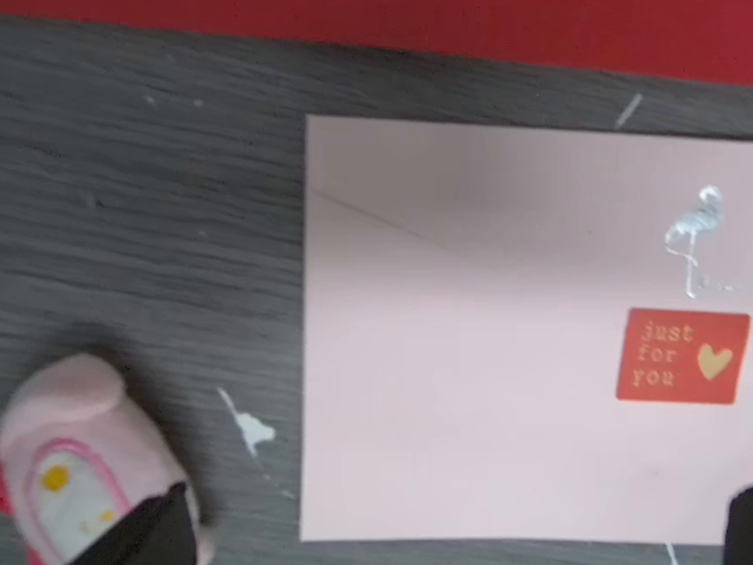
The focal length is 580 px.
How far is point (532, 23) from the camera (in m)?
0.14
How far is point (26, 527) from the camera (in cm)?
13.4
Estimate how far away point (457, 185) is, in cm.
14.9
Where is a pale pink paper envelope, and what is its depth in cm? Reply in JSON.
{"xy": [488, 255], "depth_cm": 15.3}
